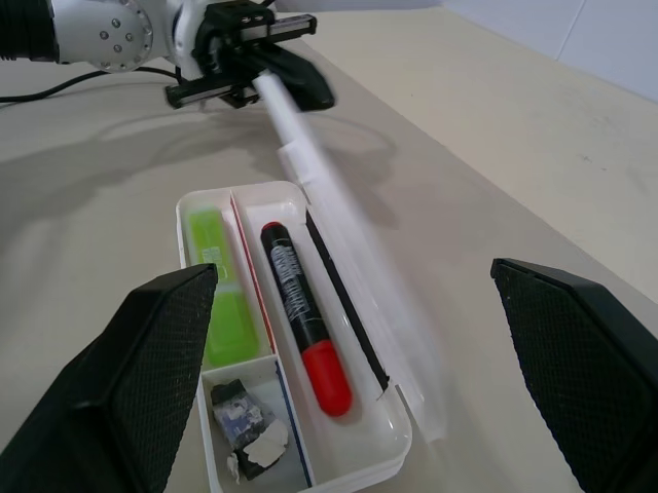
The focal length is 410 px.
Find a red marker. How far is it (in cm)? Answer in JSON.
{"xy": [303, 329], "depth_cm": 22.2}
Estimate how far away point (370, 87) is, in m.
0.496
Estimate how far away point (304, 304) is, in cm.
23.2
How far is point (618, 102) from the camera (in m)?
0.542
